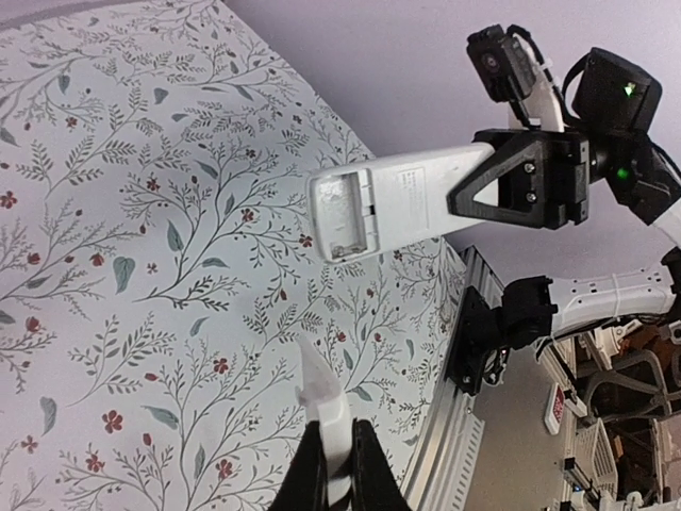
the spot at (x=99, y=130) vs the spot at (x=348, y=484) nearer:
the spot at (x=348, y=484)
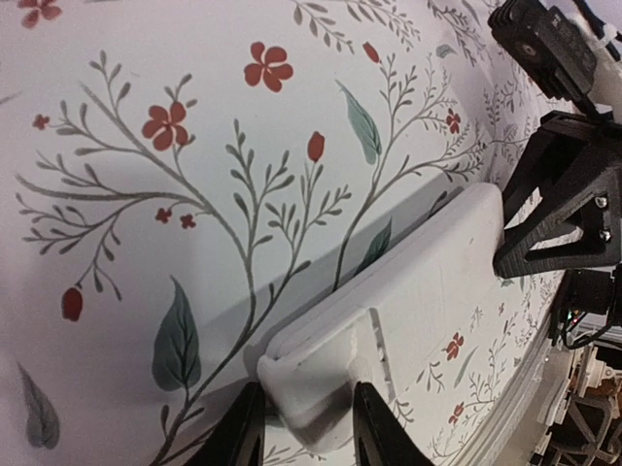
the spot at (x=307, y=93) vs the spot at (x=530, y=390) nearer:
the spot at (x=307, y=93)
